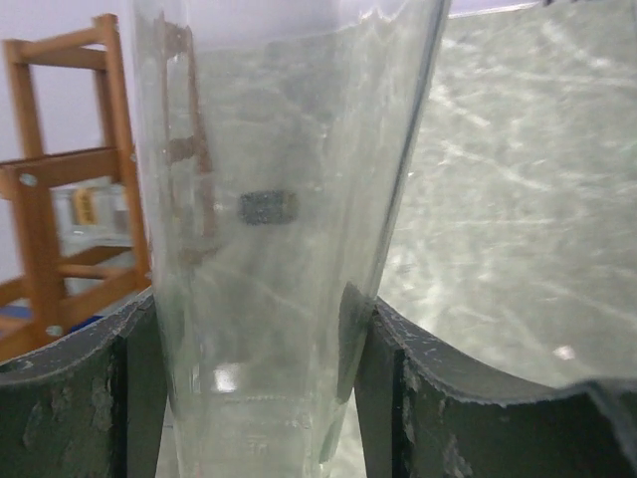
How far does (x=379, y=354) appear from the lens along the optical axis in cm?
10.9

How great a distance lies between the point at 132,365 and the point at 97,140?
26.53 inches

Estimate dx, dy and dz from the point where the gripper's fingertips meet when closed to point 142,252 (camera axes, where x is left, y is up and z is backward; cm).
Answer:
(13.9, 0.6, -22.3)

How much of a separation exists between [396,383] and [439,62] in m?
0.523

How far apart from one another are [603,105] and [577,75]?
0.162ft

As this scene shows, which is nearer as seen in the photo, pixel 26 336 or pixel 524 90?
pixel 26 336

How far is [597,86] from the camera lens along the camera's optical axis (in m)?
0.453

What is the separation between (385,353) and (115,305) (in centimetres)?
31.1

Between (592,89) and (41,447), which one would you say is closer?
(41,447)

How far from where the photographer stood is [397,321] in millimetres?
111

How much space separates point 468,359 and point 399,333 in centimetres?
1.9

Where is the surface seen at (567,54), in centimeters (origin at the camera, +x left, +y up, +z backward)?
(-26.9, 20.0, -48.5)

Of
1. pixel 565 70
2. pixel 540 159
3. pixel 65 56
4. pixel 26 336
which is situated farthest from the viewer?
pixel 565 70

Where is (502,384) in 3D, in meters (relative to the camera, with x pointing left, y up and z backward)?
(-0.029, -0.023, -0.069)

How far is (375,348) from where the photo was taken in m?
0.112

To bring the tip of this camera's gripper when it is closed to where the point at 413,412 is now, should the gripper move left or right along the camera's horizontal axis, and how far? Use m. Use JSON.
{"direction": "right", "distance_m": 0.035}

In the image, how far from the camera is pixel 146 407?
0.107 m

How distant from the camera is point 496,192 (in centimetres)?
42.1

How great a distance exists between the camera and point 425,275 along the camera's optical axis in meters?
0.398

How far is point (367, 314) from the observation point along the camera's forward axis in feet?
0.405

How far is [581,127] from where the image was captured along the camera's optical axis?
0.432 metres

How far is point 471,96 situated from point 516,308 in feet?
0.827

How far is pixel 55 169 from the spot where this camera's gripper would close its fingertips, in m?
0.229

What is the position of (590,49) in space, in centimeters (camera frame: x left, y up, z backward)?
(-29.0, 20.2, -47.9)

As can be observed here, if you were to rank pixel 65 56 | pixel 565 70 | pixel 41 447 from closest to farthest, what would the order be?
pixel 41 447
pixel 65 56
pixel 565 70

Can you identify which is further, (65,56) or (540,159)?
(540,159)

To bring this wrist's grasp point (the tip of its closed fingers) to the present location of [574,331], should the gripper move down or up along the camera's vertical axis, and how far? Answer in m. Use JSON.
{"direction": "down", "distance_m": 0.052}
